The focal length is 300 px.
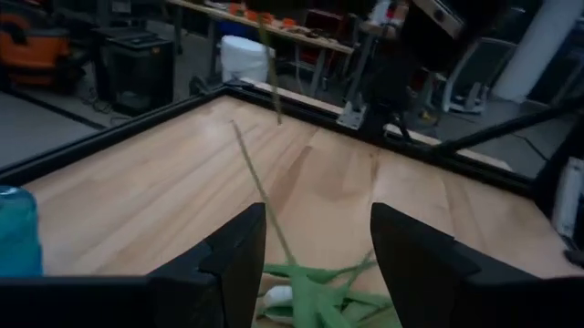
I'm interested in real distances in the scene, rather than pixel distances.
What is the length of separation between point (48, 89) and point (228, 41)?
1.413 meters

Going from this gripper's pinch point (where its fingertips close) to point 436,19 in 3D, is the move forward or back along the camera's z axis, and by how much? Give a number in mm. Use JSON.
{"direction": "forward", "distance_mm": 56}

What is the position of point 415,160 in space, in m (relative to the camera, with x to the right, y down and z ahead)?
(0.263, -0.012, 0.636)

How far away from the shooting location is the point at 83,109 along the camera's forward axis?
2.102 metres

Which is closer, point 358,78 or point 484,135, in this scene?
point 484,135

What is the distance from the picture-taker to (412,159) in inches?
25.07

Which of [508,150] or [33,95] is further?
[508,150]

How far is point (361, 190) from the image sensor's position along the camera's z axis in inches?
19.27

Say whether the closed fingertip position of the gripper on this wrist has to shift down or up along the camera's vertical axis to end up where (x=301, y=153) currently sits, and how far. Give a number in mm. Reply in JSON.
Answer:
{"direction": "up", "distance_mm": 43}

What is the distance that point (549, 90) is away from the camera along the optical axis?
389.8 centimetres

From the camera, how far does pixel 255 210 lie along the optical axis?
3.84 inches

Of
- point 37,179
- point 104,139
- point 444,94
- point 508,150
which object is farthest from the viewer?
point 508,150

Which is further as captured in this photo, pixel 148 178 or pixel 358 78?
pixel 358 78

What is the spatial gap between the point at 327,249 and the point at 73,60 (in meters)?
2.645

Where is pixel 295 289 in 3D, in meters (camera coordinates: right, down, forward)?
(0.001, 0.118, 0.282)

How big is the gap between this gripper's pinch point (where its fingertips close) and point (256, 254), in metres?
0.030

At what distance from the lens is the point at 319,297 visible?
11.22 inches

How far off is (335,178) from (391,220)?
0.421 metres

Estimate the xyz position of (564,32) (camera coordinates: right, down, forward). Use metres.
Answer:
(3.292, -1.635, 3.564)

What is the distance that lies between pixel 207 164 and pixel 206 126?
0.135m

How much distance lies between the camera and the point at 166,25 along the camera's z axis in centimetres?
346.8

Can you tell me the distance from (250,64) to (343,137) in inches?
76.92

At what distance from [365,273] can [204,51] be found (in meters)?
3.987

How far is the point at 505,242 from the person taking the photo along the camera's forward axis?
0.455 m

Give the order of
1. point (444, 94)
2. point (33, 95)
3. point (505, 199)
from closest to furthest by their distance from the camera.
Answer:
point (505, 199) < point (33, 95) < point (444, 94)

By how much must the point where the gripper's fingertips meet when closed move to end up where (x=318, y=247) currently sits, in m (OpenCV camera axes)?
(0.019, 0.080, 0.252)

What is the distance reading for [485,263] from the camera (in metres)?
0.063
